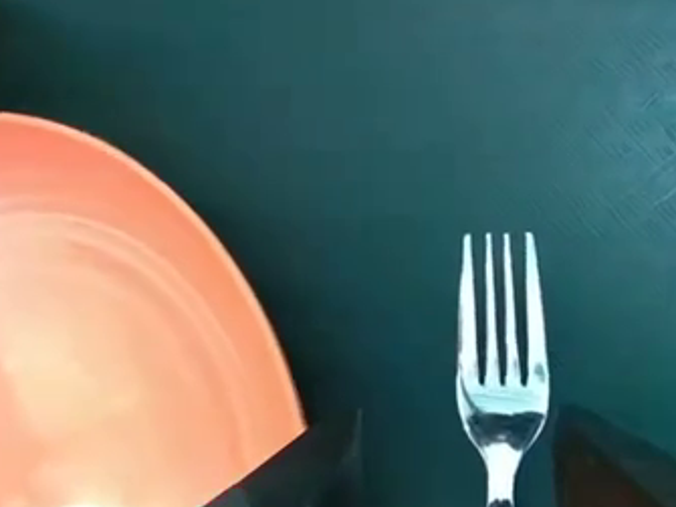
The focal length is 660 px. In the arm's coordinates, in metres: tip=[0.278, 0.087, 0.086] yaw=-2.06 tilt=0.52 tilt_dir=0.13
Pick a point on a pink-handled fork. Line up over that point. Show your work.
Pink-handled fork: at (501, 388)
Going straight down, the gripper lands at: (529, 405)
Offset right in the image ≈ -0.007 m
Offset up in the image ≈ 0.005 m
Image right, in the arm's axes = (cos(yaw), sin(yaw)) = (cos(-2.06), sin(-2.06)) = (-0.470, -0.883)
Image up, in the arm's axes = (-sin(yaw), cos(yaw)) = (0.883, -0.470)
Move = offset right × image right + offset up × image up = -0.007 × (-0.470, -0.883) + 0.005 × (0.883, -0.470) = (0.008, 0.004) m
Target = tip + move = (0.278, 0.087) + (0.008, 0.004) = (0.286, 0.091) m
Length of the move = √(0.008² + 0.004²) = 0.009 m
Lined up to begin with (within 0.02 m)? 0.009 < 0.02, so yes
